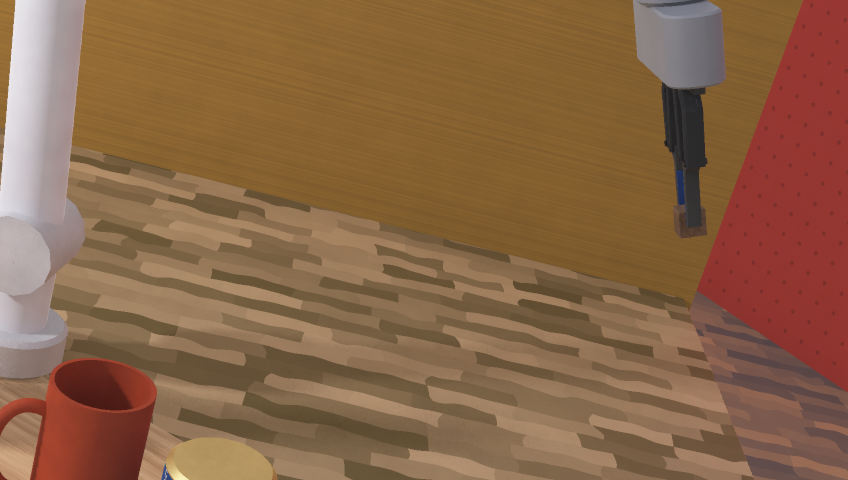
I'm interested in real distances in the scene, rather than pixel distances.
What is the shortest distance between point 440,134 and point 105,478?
0.795 m

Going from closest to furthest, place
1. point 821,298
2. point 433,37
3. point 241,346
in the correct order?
point 241,346 < point 433,37 < point 821,298

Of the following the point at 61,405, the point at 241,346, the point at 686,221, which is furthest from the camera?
the point at 241,346

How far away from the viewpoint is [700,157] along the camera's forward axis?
1.058 meters

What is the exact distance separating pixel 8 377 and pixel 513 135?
710 mm

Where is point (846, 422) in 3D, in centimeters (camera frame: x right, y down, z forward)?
(99.3, 42.9, 348.9)

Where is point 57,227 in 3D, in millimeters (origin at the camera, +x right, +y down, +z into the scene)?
(-293, -10, 1187)

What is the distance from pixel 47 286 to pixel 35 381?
8.0cm

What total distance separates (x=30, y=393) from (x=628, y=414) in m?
0.579

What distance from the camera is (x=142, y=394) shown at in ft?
3.419

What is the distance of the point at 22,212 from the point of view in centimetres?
116.9

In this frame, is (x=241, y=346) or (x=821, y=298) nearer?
(x=241, y=346)

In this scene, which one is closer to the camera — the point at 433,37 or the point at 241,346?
the point at 241,346

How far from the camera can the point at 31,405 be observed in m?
0.999

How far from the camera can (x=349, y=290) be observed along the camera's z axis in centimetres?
154.8

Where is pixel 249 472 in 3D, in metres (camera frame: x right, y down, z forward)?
(-0.114, 0.152, 0.968)

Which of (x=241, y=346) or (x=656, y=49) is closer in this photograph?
(x=656, y=49)

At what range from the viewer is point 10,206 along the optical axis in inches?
46.08

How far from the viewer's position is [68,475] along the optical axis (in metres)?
1.000

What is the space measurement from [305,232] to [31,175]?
535 millimetres

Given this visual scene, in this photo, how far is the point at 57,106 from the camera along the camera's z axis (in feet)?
3.754

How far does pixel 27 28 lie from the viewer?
3.669 ft

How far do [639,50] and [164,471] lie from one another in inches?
18.28
